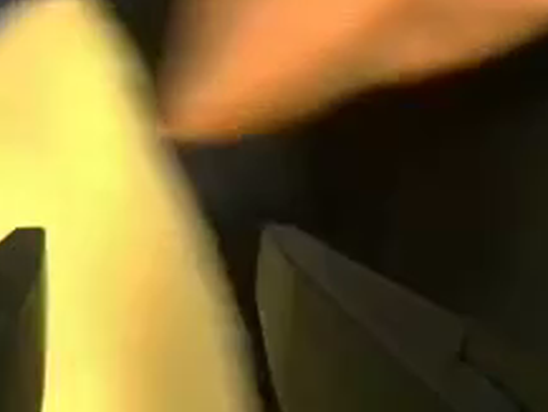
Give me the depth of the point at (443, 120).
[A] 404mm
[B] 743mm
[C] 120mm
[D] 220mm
[D]

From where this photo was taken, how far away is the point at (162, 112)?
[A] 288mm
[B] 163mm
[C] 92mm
[B]

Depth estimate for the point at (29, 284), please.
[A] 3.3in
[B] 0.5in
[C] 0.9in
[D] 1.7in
[A]

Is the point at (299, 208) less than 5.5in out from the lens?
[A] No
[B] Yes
[A]

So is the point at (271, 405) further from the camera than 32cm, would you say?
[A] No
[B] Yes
[A]

